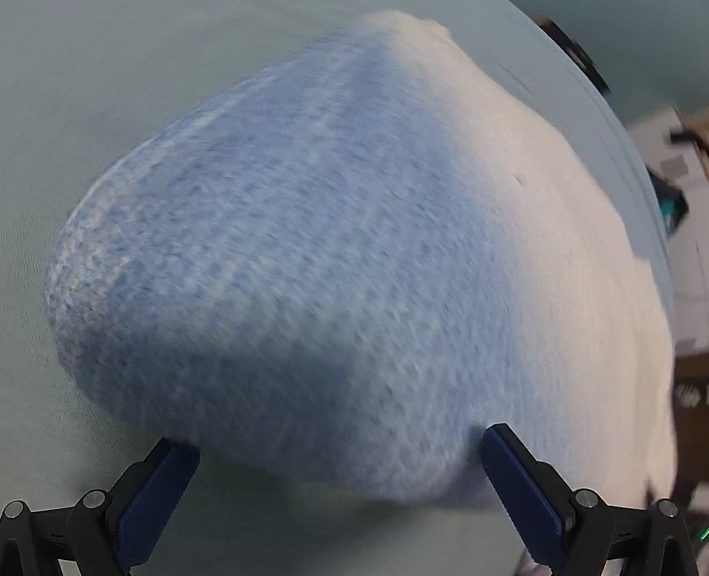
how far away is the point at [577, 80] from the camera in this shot 51.2 centimeters.
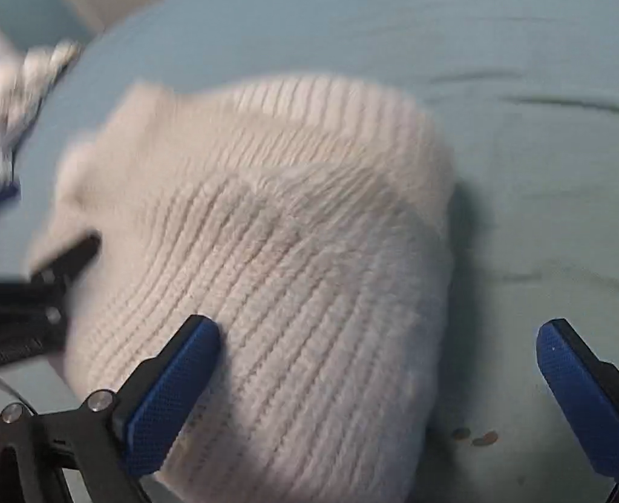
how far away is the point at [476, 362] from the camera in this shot 21.2 centimeters.
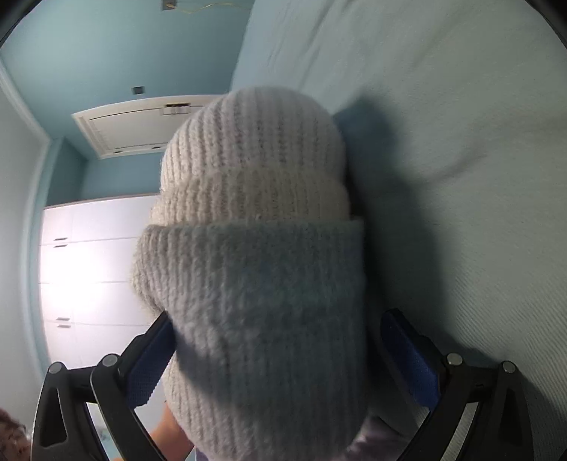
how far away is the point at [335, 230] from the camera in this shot 9.4 centimeters.
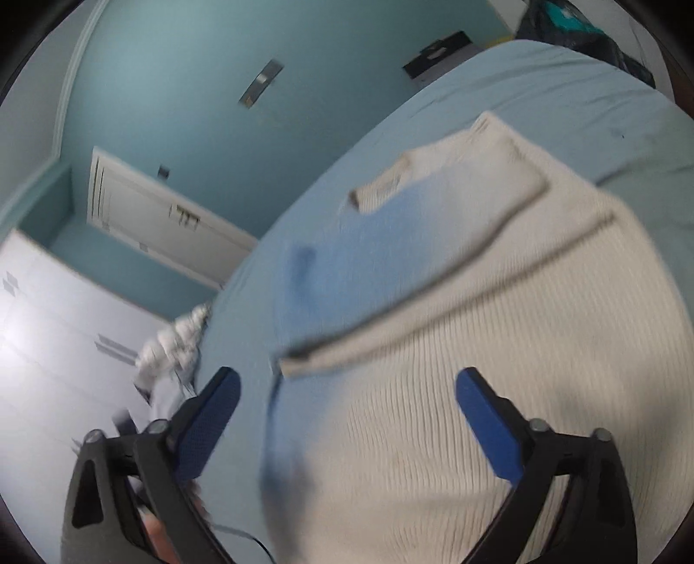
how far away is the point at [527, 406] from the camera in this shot 13.3 centimeters.
